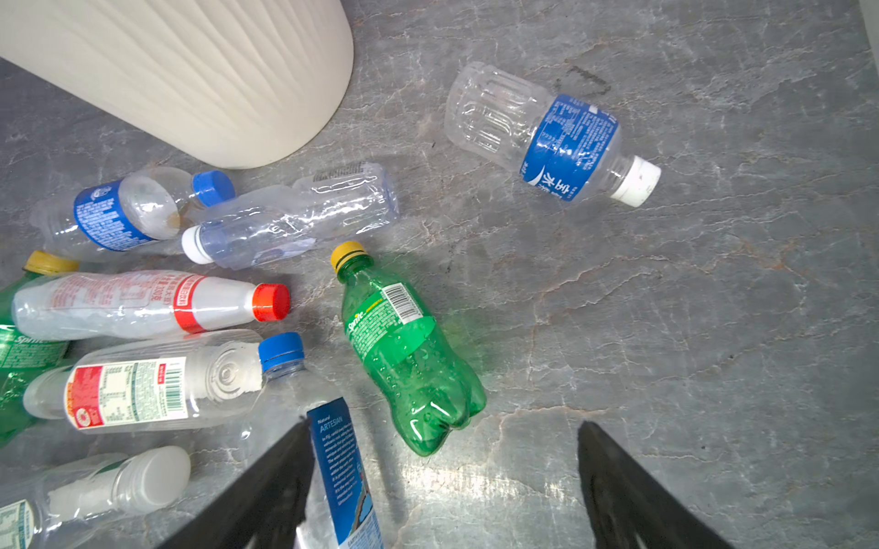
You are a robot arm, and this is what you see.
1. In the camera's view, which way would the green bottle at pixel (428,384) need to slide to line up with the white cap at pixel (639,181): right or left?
Right.
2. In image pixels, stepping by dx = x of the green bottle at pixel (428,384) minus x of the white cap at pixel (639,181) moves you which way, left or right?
Left.
